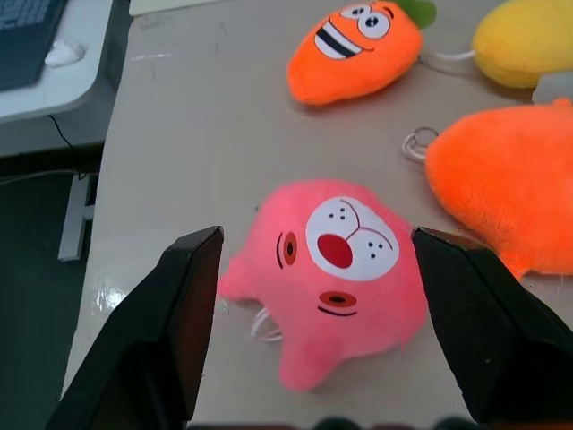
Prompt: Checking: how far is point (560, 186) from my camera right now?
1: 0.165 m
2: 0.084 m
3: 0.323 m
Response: 1

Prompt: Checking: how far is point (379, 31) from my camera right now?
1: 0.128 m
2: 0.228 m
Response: 2

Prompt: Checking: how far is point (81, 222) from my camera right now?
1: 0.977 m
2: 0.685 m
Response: 1

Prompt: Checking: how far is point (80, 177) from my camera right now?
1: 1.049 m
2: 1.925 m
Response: 1

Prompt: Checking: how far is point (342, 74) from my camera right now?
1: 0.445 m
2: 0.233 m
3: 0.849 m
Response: 2

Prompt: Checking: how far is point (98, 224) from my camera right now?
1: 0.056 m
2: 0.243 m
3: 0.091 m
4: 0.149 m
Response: 2

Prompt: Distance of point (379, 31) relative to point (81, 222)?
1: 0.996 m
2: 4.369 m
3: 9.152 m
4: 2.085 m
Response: 1

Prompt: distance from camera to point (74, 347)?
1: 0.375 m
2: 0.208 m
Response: 2

